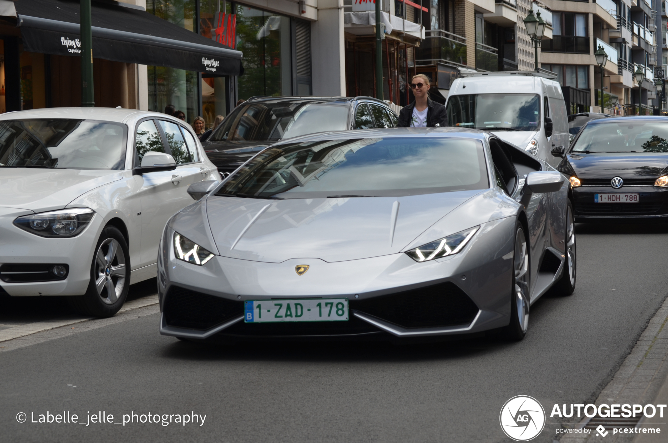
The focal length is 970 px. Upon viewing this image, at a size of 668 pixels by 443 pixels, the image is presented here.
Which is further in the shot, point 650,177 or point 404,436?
point 650,177

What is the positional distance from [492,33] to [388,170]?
46.1 m

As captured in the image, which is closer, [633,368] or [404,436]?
[404,436]

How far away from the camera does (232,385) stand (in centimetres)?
482

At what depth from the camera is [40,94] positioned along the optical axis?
18.0 meters

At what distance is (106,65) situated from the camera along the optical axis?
19.6m

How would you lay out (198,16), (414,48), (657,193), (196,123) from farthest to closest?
(414,48) → (198,16) → (196,123) → (657,193)

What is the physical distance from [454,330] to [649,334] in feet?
5.29

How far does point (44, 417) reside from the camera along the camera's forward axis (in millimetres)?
4316

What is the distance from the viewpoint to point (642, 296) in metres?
7.71

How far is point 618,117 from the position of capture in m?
15.5

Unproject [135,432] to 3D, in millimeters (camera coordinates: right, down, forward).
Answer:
(-831, 885, 4059)

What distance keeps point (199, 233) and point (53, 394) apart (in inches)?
49.4

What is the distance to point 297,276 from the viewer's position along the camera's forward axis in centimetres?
512

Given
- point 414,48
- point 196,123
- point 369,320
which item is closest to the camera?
point 369,320

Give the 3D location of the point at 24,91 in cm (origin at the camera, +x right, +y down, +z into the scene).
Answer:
(-560, -234, 1752)

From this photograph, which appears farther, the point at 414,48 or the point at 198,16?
the point at 414,48

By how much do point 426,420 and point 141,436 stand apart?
3.95 feet

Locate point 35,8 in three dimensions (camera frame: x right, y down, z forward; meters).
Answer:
(-4.44, -3.16, 14.37)

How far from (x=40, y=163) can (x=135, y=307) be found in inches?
56.0

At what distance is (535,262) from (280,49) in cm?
2177

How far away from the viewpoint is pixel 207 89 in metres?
23.4

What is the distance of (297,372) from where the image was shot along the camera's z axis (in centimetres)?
508
